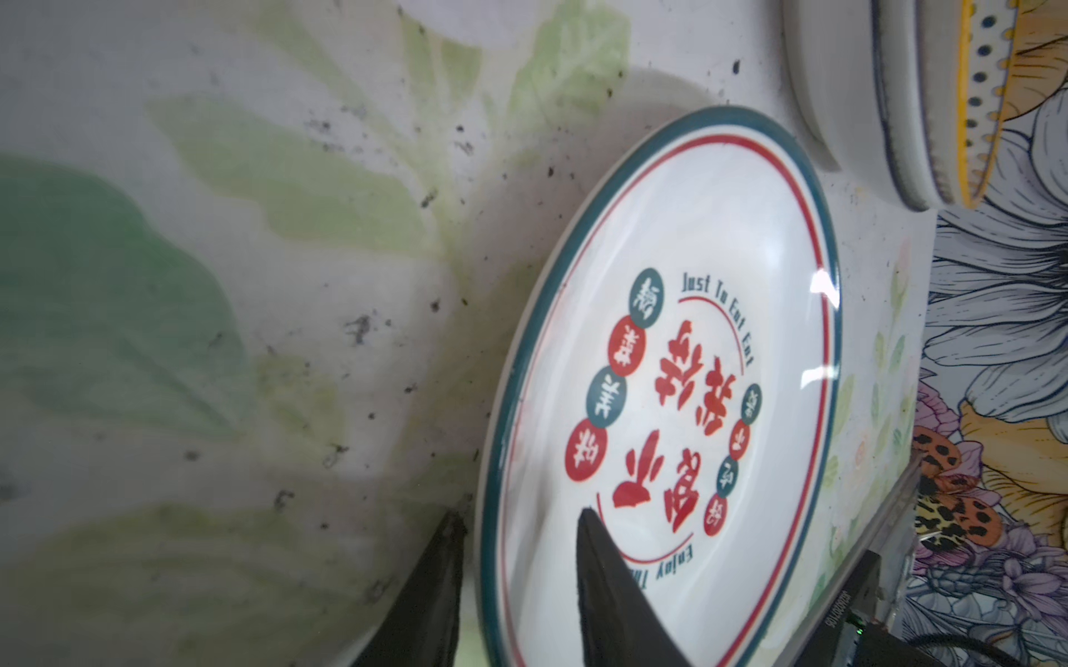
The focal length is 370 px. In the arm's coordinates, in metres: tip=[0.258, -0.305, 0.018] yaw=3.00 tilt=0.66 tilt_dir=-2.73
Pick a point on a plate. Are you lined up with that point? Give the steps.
Plate: pixel (665, 404)
Spot straight below the gripper: (517, 528)
Offset right in the image ≈ 0.065 m
Offset up in the image ≈ 0.016 m
Image right, in the arm's axes = (cos(yaw), sin(yaw)) = (cos(3.00), sin(3.00)) = (-0.990, 0.141)
Image up, in the arm's axes = (-sin(yaw), cos(yaw)) = (-0.141, -0.990)
Move = offset right × image right + offset up × image up = 0.065 × (-0.990, 0.141) + 0.016 × (-0.141, -0.990) = (-0.067, -0.007) m
New position = tip + move = (0.258, -0.305) + (-0.067, -0.007) = (0.191, -0.312) m
Length of the move = √((-0.067)² + (-0.007)²) = 0.067 m
Lined up (within 0.02 m)? 0.067 ≥ 0.02, so no
